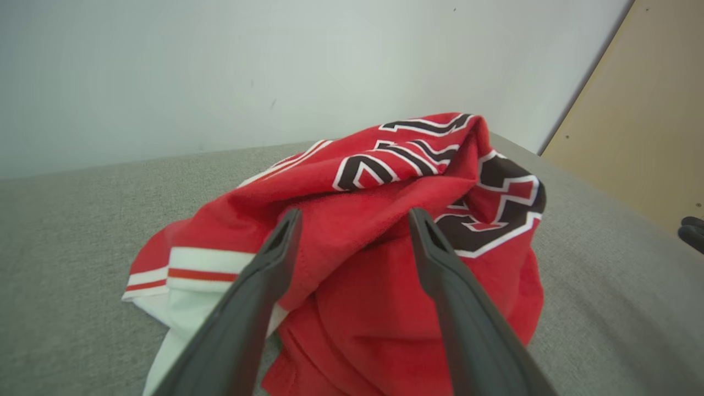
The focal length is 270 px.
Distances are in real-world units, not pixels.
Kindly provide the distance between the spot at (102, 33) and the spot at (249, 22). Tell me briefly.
Close to 17.8 cm.
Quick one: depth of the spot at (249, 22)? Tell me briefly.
About 37.0 cm.
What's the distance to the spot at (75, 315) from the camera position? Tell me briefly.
About 12.2 cm from the camera.
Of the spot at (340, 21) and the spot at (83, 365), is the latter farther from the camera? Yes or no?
No
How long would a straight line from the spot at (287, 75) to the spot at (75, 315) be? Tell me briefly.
42.6 cm
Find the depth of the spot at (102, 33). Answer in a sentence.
The camera is 29.2 cm from the spot at (102, 33).
